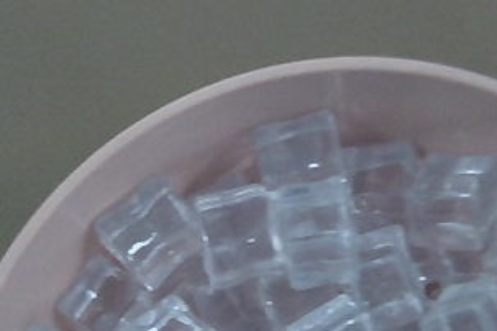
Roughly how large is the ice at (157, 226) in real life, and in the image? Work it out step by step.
True size ≈ 2.5 cm
Opposite edges: (118, 260), (185, 204)
Apparent size = √((185 - 118)² + (260 - 204)²) = 87 px
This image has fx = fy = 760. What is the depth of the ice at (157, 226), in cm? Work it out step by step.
Depth = focal length · true size / apparent size = 760 · 2.5 / 87 = 21.8 cm
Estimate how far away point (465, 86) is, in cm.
19.6
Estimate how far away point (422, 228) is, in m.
0.221
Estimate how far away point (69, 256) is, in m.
0.212
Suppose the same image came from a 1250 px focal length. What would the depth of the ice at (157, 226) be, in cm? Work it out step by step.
Depth = focal length · true size / apparent size = 1250 · 2.5 / 87 = 35.9 cm
